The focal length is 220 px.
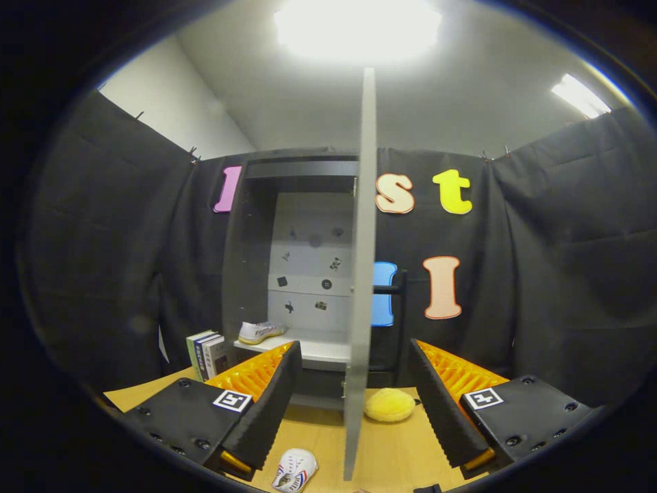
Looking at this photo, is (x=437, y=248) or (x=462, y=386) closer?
(x=462, y=386)

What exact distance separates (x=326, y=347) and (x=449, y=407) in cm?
55.3

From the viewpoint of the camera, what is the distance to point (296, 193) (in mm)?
832

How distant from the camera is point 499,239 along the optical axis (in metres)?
0.679

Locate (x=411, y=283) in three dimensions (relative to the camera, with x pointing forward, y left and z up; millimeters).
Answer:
(729, -286, -148)

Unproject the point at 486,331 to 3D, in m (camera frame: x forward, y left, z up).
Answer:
(0.625, -0.577, -0.364)

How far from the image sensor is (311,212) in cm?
81.1

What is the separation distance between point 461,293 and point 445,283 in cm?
8.2

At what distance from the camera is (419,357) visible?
0.359 ft

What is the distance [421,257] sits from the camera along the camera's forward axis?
74.0cm

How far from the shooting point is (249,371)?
0.318ft

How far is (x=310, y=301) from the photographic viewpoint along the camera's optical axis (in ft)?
2.457

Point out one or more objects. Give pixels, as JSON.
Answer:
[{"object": "plush ball", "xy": [389, 404]}, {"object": "cabinet door", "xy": [361, 274]}, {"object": "bench", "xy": [387, 452]}]

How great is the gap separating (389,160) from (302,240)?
497mm

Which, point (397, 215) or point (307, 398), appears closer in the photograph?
point (307, 398)

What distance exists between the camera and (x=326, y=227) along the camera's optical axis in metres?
0.793

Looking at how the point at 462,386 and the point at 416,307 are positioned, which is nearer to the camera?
the point at 462,386

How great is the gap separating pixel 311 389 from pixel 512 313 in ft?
2.641
